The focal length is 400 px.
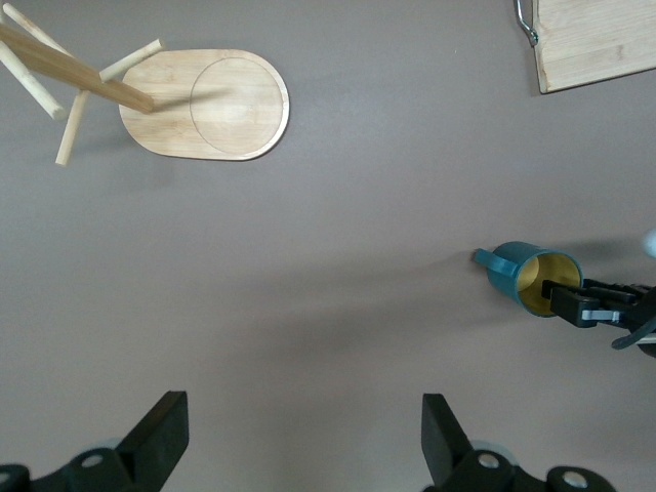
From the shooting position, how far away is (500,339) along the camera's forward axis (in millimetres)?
575

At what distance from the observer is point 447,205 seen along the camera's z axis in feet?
1.77

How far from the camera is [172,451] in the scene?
5.35 inches

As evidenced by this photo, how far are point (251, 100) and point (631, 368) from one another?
66.3cm

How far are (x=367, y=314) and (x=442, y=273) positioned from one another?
4.72 inches

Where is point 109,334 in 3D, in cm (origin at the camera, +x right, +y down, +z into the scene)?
(-32.1, 12.2, 57.1)

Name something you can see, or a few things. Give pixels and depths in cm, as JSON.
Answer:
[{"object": "rack", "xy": [206, 103], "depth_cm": 50.7}, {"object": "cup", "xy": [513, 264], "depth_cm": 47.2}]

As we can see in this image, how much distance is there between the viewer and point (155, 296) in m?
0.56

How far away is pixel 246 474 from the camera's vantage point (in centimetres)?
61.2

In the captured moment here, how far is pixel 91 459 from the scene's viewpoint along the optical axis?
0.10 metres

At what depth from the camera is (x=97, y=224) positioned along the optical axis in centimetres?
54.3

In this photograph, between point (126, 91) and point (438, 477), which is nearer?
point (438, 477)

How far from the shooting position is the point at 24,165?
52.8cm

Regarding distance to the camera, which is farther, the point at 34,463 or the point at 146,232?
the point at 34,463

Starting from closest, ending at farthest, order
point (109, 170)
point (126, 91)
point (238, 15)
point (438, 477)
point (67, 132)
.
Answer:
1. point (438, 477)
2. point (67, 132)
3. point (126, 91)
4. point (238, 15)
5. point (109, 170)

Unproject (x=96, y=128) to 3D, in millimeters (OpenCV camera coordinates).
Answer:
(-310, -161, 520)

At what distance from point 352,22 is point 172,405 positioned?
1.654ft

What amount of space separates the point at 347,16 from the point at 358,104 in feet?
0.35
